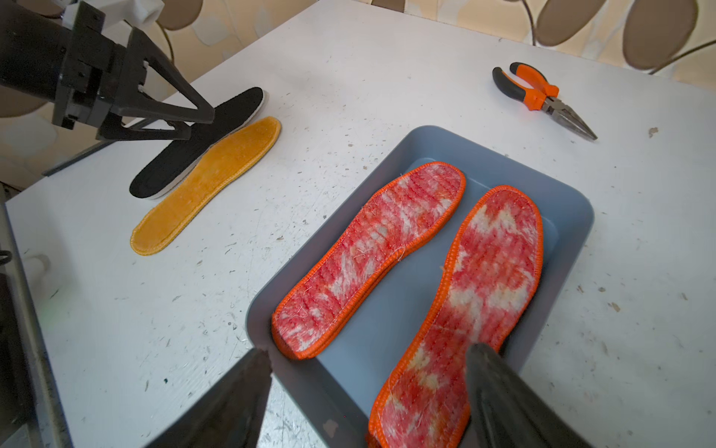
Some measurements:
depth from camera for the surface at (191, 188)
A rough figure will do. That's 34 cm.
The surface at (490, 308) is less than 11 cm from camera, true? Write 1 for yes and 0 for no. 0
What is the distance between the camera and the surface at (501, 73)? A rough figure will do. Somewhere near 35 cm.
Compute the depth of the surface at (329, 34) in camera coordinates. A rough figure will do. I'd estimate 51 cm.
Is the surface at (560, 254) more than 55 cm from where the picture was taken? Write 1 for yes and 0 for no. 0
